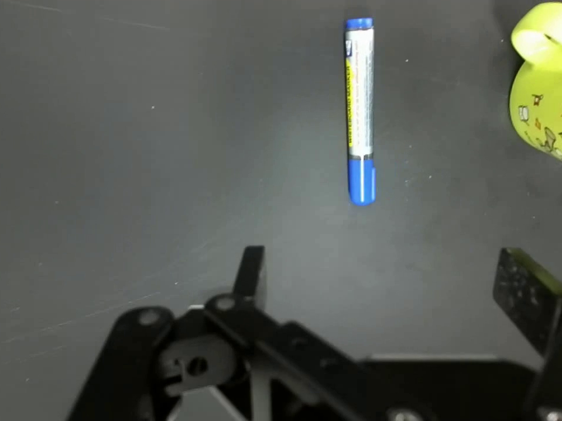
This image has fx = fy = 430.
- Please compare pixel (115, 200) and pixel (545, 396) and say which is nearer to the camera. Answer in a sentence.
- That would be pixel (545, 396).
- What distance is pixel (348, 204) from the camera at, in cm? Answer in a sentence.
- The camera is 33.9 centimeters from pixel (348, 204).
- Which is closest to the camera between pixel (455, 263) and pixel (321, 26)? Answer in a sentence.
- Pixel (321, 26) is nearer.
- Depth of the slim whiteboard marker @ (360, 99) from the viewer, in cm? Answer in a sentence.
- That's 29.1 centimeters.
- From this vantage point, how far off is pixel (56, 96), in cm? Answer in a sentence.
- It's about 31.3 centimeters away.
- How far does the camera sit from pixel (113, 114), in cm? Answer in a sentence.
- The depth is 31.7 centimeters.
